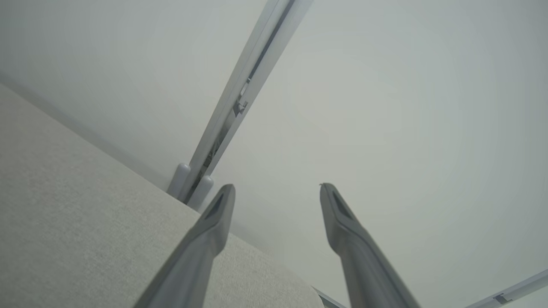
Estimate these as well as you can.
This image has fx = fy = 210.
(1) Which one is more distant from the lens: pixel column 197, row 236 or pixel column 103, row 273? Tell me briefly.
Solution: Pixel column 103, row 273, I'd say.
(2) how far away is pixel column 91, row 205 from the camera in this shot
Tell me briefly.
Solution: Roughly 10.1 inches.
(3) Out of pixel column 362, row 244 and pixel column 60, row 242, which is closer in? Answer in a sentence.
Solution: Pixel column 362, row 244 is the nearer one.
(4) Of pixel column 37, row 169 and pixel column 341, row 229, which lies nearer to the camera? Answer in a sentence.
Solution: It's pixel column 341, row 229.
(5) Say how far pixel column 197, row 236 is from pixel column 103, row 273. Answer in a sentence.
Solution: They're about 9.0 inches apart.
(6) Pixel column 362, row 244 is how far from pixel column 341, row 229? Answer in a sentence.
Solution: That's roughly 0.3 inches.
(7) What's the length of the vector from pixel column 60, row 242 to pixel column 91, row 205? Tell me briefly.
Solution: Somewhere around 2.1 inches.
